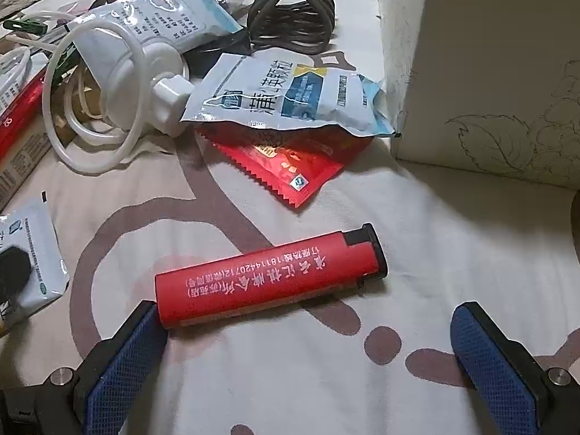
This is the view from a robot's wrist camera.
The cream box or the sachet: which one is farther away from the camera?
sachet
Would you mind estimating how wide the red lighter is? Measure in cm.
1.9
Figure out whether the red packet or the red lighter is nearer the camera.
red lighter
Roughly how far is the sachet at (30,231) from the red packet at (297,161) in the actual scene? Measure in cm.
14.0
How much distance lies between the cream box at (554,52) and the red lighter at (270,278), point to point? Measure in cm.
13.2
